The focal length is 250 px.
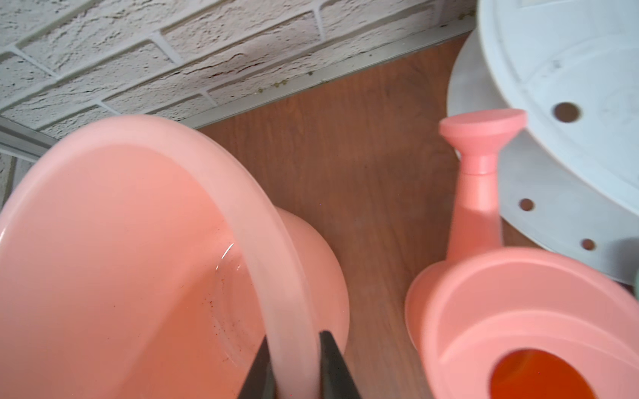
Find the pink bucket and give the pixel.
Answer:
[194, 160]

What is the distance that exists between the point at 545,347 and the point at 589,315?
0.022m

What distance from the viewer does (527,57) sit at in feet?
0.566

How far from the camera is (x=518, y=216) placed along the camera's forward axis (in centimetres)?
24.0

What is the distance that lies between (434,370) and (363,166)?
194mm

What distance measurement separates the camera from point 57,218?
129 millimetres

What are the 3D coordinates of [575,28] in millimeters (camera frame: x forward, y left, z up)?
(170, -157, 100)

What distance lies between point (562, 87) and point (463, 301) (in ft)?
0.447

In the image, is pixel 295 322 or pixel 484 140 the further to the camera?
pixel 484 140

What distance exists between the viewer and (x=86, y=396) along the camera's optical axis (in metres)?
0.136

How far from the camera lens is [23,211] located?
0.120 metres

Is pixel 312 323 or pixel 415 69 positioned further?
pixel 415 69

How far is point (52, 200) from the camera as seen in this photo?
122 mm

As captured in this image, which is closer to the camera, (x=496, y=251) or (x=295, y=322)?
(x=295, y=322)

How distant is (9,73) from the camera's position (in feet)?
0.880

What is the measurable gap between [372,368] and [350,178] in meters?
0.175

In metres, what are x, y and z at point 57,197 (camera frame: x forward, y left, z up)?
(0.123, 0.138, 0.001)

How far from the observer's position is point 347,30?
29.7cm
